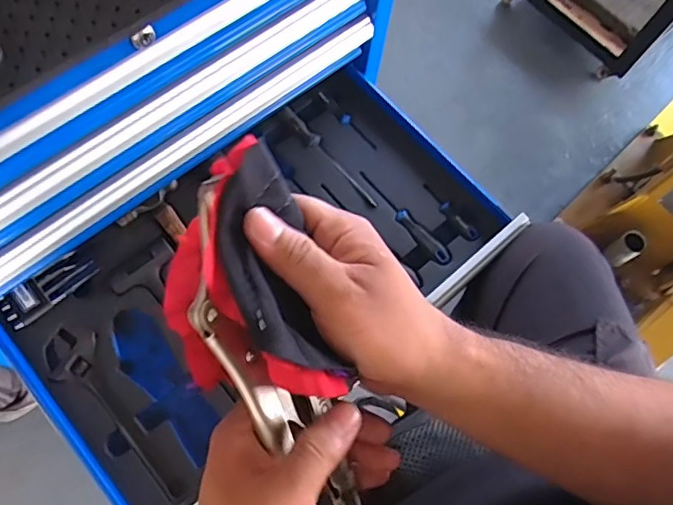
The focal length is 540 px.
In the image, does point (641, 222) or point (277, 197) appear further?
point (641, 222)

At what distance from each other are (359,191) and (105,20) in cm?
40.5

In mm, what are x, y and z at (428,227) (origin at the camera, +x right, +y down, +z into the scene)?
(127, -34, 744)

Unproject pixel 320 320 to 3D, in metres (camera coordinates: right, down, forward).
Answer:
(-0.008, 0.033, 0.265)

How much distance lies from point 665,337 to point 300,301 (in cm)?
140.1

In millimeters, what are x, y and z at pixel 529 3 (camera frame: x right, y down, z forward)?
(629, -810, 1773)

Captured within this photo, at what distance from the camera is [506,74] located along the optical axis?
167.6 cm

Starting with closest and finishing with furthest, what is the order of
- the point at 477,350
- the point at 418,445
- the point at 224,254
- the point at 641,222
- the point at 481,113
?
the point at 224,254 → the point at 477,350 → the point at 418,445 → the point at 641,222 → the point at 481,113

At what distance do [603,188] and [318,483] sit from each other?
157.8 centimetres

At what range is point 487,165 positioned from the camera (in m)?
1.64

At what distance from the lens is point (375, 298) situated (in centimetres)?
26.5

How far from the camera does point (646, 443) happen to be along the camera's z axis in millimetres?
290

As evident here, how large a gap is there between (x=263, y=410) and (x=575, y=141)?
1.60 metres

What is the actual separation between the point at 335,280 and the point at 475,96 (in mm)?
1522

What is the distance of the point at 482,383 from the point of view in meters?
0.28

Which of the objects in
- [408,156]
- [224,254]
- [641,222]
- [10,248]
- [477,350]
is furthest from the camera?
[641,222]

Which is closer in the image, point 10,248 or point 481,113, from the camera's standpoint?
point 10,248

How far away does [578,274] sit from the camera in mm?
596

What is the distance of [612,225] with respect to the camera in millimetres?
1421

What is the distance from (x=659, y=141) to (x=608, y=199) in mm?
256

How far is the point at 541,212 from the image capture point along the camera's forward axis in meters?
1.56

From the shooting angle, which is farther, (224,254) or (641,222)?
(641,222)

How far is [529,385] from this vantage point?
284mm
